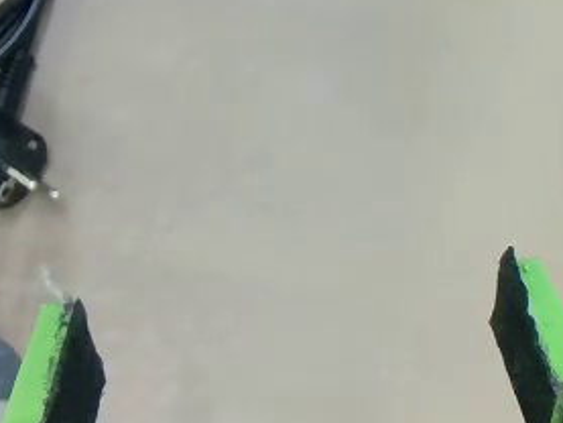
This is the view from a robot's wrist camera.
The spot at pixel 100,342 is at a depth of 13.0 inches.
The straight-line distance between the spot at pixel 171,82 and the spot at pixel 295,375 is 5.6 inches.
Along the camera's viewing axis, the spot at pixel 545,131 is 12.7 inches out.
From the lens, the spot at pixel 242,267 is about 12.9 inches away.
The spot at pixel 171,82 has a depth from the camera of 12.6 inches.
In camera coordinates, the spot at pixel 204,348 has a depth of 13.0 inches.
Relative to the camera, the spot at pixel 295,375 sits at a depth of 13.0 inches.
